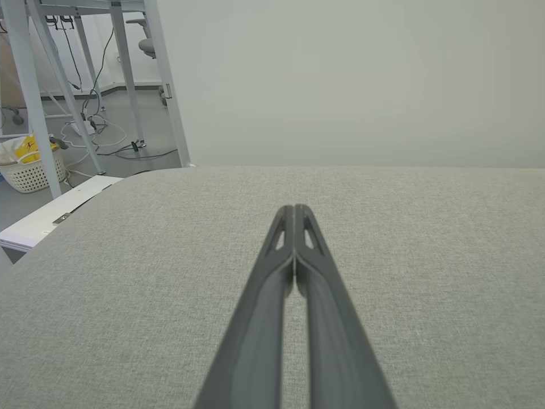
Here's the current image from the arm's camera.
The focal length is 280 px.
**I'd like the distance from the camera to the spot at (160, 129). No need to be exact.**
Looking through the camera, the spot at (160, 129) is about 1.88 m away.

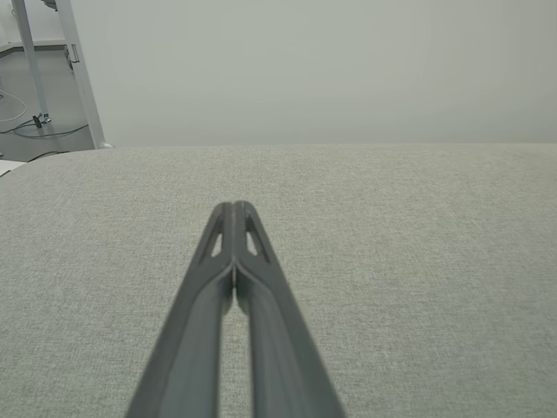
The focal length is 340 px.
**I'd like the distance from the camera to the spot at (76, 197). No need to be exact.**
Looking through the camera, the spot at (76, 197) is about 0.35 m away.

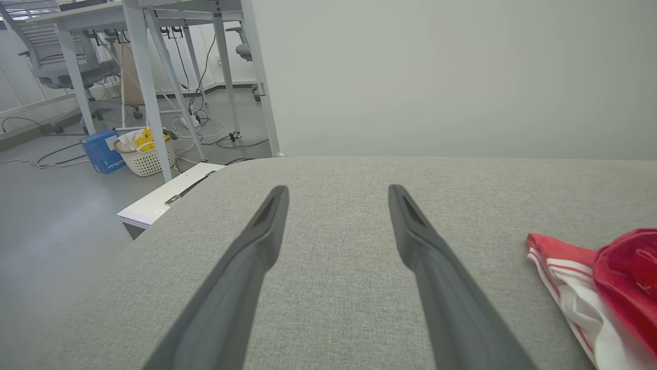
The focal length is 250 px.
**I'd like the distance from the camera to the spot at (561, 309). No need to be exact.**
Looking through the camera, the spot at (561, 309) is about 0.19 m away.

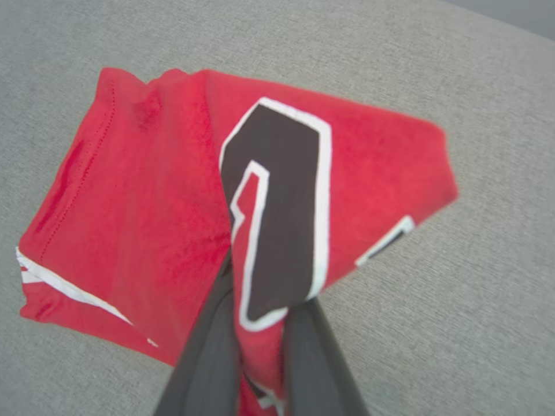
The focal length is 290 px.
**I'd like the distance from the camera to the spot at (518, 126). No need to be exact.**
Looking through the camera, the spot at (518, 126) is about 0.22 m away.

